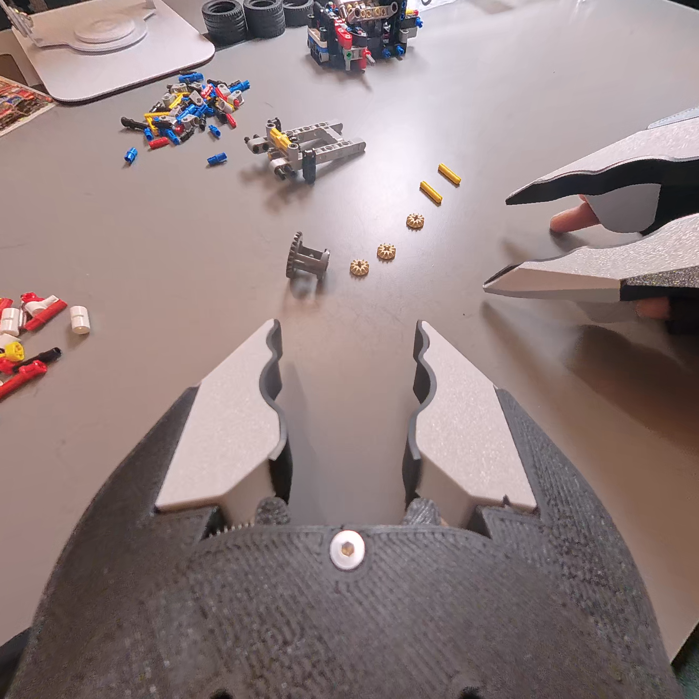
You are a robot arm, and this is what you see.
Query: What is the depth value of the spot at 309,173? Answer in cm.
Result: About 23 cm
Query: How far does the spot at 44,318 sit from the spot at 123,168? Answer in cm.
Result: About 15 cm
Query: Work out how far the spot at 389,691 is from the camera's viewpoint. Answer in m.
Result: About 0.04 m
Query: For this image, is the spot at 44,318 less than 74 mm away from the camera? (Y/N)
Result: N
